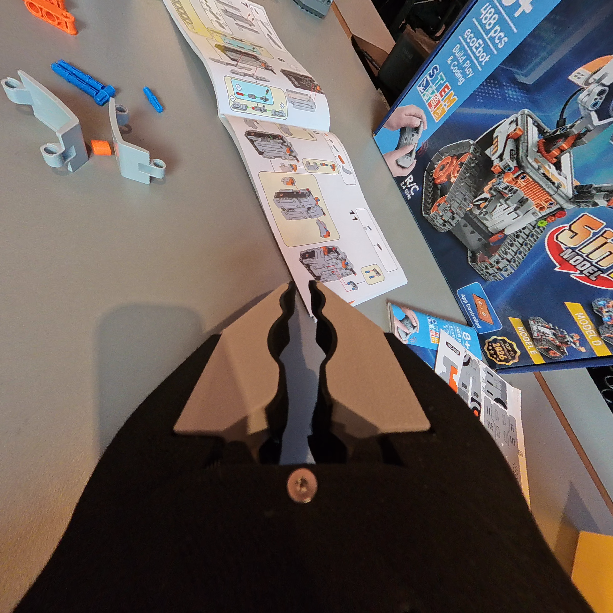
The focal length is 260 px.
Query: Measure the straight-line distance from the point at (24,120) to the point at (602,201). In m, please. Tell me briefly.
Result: The point at (24,120) and the point at (602,201) are 0.372 meters apart.
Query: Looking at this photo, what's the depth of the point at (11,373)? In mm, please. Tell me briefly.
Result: The camera sees the point at (11,373) at a depth of 105 millimeters.
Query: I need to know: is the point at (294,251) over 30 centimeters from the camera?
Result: No
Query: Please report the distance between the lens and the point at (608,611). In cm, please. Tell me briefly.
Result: Looking through the camera, the point at (608,611) is about 19.3 centimeters away.
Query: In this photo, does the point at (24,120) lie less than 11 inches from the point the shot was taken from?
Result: Yes
